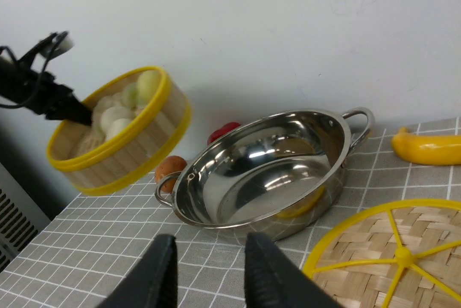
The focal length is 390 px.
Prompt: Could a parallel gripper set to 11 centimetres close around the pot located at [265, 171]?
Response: no

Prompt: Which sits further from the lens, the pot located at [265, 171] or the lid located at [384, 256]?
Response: the pot

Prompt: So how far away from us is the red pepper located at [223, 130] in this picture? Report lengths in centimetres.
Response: 72.8 centimetres

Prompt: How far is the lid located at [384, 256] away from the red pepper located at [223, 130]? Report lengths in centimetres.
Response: 40.5 centimetres

